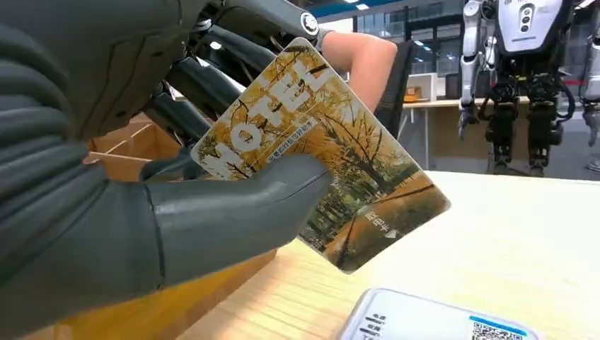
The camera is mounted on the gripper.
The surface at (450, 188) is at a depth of 44.6 centimeters.
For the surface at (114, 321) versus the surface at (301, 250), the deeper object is the surface at (301, 250).
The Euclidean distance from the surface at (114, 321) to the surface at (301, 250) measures 16.9 centimeters.
